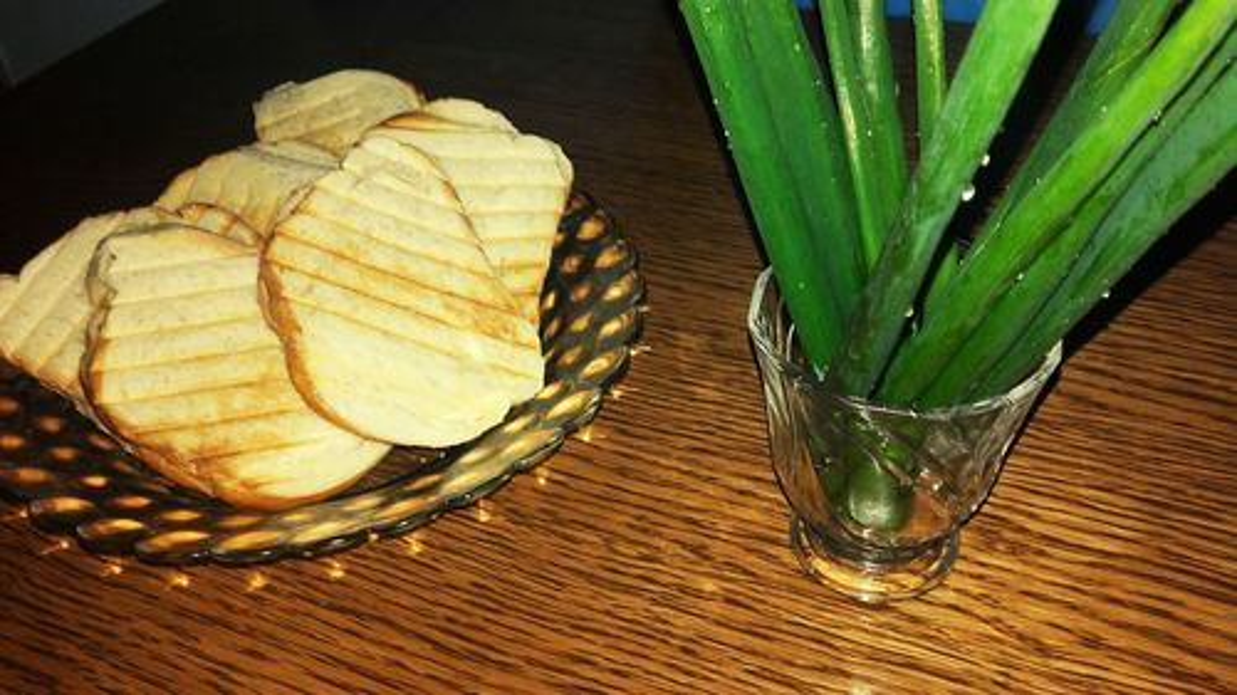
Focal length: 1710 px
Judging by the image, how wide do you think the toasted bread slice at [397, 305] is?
Around 8.4 centimeters.
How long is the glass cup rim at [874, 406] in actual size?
Around 7.0 centimeters.
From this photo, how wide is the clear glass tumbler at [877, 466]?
Around 7.5 centimeters.
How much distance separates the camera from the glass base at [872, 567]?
Around 45.9 centimeters.
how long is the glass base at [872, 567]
Around 4.1 centimeters.
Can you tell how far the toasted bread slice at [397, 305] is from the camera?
Around 48.7 centimeters.
